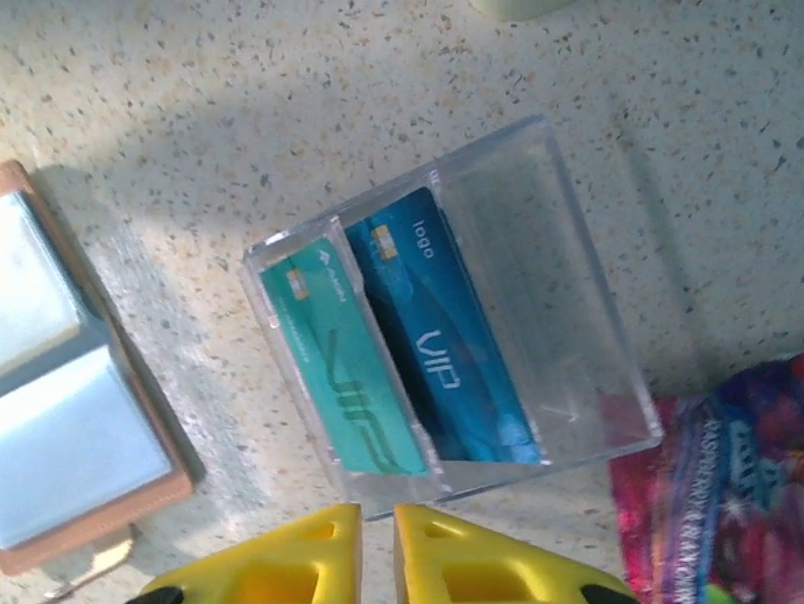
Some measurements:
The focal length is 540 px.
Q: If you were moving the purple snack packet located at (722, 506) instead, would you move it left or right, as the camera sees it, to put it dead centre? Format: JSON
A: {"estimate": "left"}
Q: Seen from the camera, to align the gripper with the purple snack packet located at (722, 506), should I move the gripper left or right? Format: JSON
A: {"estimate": "right"}
